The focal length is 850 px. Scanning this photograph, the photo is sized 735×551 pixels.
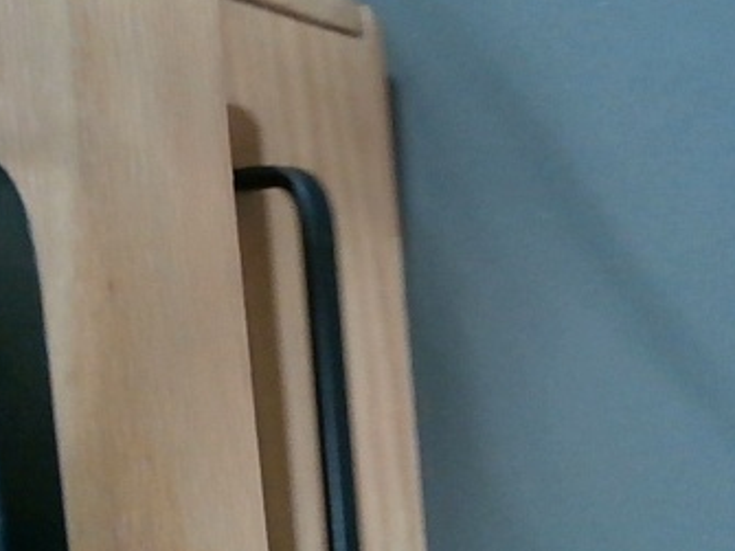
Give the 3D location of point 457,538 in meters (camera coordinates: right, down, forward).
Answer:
(0.042, 0.125, 0.402)

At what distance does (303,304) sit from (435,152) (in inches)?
4.98

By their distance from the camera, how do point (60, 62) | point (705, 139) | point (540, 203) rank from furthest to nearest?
point (540, 203)
point (705, 139)
point (60, 62)

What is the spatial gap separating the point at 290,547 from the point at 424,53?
22.6 centimetres

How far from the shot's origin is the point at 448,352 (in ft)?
1.302

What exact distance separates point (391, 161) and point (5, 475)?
0.290 m

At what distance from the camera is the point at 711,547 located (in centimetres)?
34.7

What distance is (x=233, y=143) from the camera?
0.280m

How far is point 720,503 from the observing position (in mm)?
345

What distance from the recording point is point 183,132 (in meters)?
0.210

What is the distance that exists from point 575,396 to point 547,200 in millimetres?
85

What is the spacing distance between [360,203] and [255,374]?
10.3cm

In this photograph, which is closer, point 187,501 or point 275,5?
point 187,501

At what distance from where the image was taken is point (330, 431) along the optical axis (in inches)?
10.87

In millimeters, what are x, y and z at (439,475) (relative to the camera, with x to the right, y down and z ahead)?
(34, 95, 404)

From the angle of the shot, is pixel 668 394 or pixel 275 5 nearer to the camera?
pixel 275 5

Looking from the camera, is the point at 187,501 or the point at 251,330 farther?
the point at 251,330

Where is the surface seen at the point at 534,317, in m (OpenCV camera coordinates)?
(0.073, 0.018, 0.375)

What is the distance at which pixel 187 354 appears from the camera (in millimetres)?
205

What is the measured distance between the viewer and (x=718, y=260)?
338 millimetres

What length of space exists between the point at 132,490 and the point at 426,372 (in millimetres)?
233

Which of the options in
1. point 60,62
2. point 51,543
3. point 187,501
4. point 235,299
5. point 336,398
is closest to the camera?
point 51,543

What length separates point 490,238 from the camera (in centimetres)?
38.2
